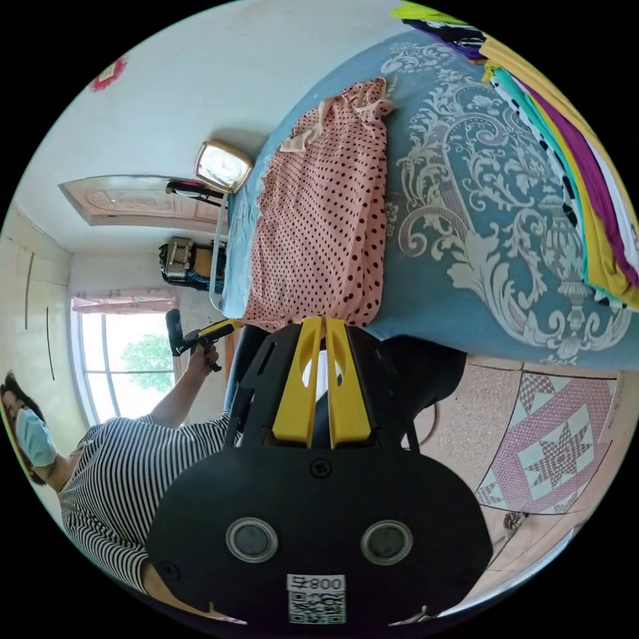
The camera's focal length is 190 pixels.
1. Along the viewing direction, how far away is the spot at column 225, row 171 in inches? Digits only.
39.4
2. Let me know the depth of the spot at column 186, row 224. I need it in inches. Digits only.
78.6
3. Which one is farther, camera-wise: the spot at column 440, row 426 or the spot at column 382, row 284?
spot at column 440, row 426
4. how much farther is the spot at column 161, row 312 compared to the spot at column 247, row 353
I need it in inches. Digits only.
85.5
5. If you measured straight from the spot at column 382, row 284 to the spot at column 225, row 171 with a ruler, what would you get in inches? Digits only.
60.4
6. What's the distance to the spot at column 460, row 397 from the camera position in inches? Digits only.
24.1
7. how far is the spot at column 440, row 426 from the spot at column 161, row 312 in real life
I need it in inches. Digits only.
169.3
